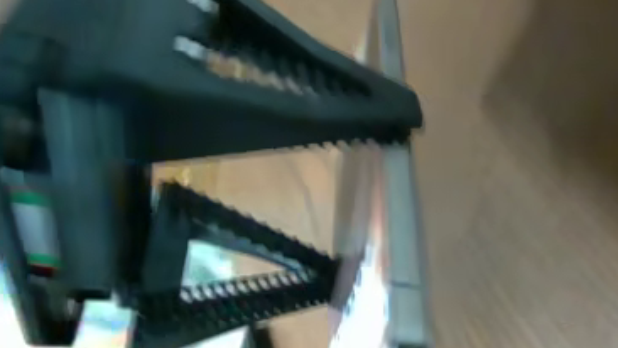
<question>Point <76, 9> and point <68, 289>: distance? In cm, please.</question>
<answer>6.5 cm.</answer>
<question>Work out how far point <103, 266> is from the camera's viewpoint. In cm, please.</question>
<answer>13.3 cm.</answer>
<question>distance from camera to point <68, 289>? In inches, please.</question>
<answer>5.3 in.</answer>
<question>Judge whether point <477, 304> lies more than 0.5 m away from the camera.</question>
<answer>No.</answer>
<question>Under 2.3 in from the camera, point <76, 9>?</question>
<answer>No.</answer>
